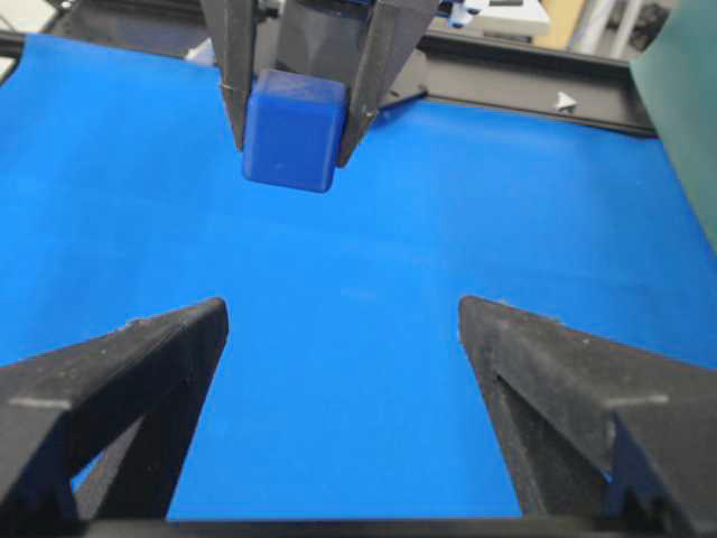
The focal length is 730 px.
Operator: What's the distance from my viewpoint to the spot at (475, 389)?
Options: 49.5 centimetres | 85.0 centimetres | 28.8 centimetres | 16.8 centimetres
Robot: 49.5 centimetres
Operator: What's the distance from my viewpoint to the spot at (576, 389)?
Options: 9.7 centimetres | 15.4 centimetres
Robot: 9.7 centimetres
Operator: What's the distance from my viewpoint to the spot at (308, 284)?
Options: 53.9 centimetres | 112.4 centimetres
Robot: 53.9 centimetres
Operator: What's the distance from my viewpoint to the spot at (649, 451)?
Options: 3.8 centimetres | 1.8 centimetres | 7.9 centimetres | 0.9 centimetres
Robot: 7.9 centimetres
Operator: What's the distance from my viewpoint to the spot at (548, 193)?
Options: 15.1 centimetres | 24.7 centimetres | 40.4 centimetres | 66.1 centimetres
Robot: 66.1 centimetres
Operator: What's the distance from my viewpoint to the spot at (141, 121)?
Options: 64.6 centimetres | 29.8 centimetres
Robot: 64.6 centimetres
